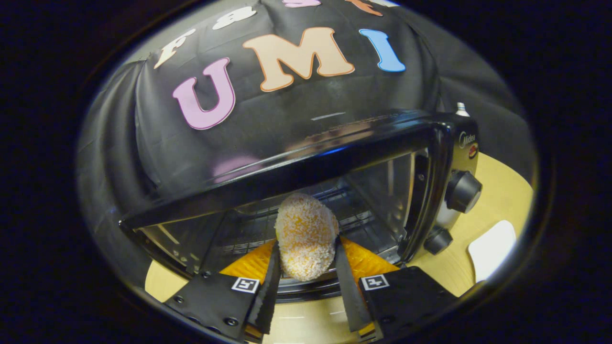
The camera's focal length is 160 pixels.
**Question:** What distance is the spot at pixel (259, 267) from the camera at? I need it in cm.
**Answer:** Roughly 8.6cm.

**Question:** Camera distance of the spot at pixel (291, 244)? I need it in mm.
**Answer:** It's roughly 111mm from the lens.

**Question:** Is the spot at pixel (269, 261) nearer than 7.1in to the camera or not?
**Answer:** yep

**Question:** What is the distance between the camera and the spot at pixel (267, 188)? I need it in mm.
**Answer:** Close to 62mm.

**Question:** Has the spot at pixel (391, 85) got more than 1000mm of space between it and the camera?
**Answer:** nope

